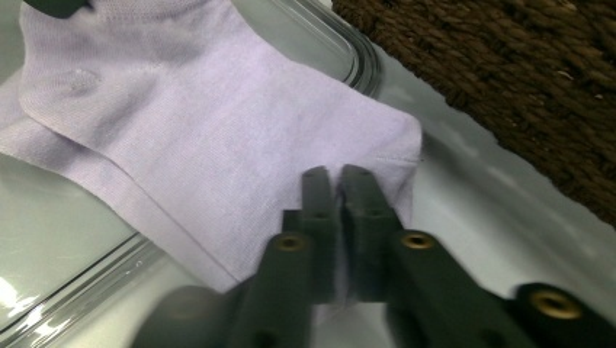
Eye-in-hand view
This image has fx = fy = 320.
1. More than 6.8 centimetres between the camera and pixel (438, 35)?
yep
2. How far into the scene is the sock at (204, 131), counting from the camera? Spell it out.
eleven centimetres
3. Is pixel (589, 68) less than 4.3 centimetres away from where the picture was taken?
nope
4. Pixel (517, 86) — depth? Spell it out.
eleven centimetres
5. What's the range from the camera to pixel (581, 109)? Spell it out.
ten centimetres
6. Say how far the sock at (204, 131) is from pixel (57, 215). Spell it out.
seven centimetres
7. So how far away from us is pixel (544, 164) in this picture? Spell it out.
twelve centimetres
